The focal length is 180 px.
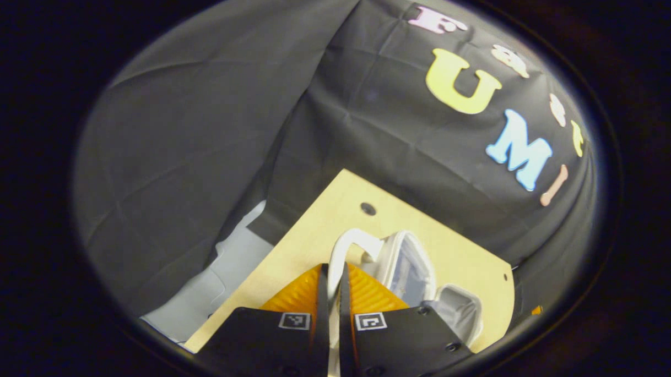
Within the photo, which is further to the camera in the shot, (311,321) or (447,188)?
(447,188)

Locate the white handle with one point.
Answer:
(342, 249)

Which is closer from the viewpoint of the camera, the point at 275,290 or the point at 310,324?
the point at 310,324

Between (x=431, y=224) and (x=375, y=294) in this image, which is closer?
(x=375, y=294)

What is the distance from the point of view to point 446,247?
1.939 ft

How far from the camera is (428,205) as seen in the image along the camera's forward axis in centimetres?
85.2

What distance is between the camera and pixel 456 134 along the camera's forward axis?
64.4 centimetres

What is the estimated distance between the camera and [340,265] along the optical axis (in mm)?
130

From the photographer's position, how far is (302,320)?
2.52 inches

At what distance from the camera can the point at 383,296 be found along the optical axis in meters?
0.090

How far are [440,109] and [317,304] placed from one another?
2.906ft

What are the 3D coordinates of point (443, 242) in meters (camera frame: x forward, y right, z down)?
(0.608, 0.457, 0.257)

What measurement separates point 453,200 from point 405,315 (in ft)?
3.017

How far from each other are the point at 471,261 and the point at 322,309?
85.1 cm

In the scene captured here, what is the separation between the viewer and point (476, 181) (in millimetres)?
681

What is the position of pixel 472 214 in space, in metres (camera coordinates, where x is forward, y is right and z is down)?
(0.749, 0.757, 0.160)

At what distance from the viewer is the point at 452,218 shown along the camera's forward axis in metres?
0.812

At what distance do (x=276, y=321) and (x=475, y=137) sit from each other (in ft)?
3.105
